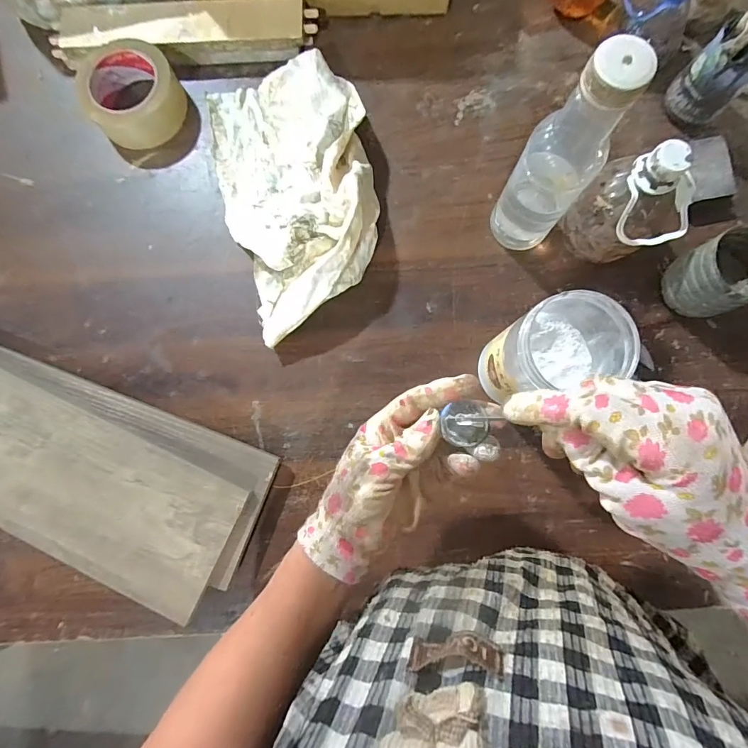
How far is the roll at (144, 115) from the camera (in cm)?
46.9
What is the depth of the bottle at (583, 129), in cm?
35.6
